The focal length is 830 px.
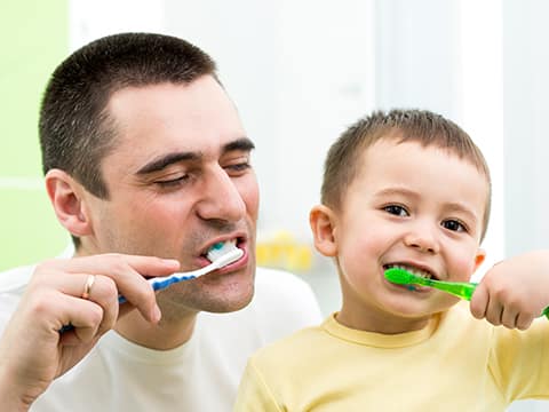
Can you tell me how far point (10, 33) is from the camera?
6.26ft

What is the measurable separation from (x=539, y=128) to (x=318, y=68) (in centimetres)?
124

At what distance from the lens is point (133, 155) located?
1.13 meters

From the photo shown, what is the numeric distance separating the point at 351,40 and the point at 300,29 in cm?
17

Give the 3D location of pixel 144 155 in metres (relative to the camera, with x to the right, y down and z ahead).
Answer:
(-0.17, -0.07, 1.12)

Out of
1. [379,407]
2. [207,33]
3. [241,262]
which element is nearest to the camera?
[379,407]

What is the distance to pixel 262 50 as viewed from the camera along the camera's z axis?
2.53 meters

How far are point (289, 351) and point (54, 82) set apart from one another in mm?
573

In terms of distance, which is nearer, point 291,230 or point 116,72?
point 116,72

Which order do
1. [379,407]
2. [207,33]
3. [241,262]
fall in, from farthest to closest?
[207,33], [241,262], [379,407]

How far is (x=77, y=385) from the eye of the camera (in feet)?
3.91

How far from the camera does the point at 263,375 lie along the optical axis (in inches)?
39.5

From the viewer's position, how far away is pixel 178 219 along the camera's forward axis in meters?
1.10

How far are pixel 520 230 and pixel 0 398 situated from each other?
2.90 feet

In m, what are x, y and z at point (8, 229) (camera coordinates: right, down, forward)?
(-0.62, 0.05, 1.95)

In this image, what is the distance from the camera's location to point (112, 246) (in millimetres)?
1183

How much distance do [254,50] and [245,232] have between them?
150cm

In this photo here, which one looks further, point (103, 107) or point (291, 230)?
point (291, 230)

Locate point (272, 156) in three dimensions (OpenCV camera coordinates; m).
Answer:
(-0.01, -0.15, 2.54)

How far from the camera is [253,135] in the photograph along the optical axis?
2.51m

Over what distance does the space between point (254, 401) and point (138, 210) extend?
0.31 meters

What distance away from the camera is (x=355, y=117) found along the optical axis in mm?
2472

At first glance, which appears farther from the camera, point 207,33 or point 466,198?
point 207,33
